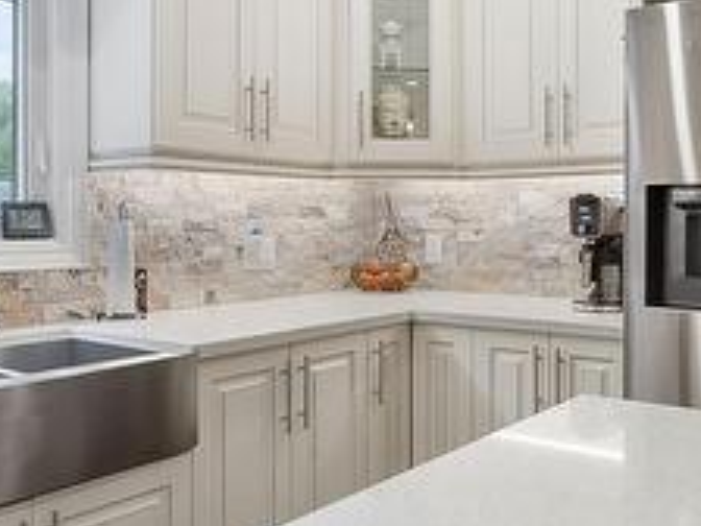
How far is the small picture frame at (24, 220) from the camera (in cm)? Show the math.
Edge pixels: (0, 221), (54, 221)
Real span ≈ 16.6 cm
Apparent span = 54 - 0 = 54 px
Focal length ≈ 840 px
Distance = focal length * real span / apparent span = 840 * 16.6 / 54 = 258.2 cm
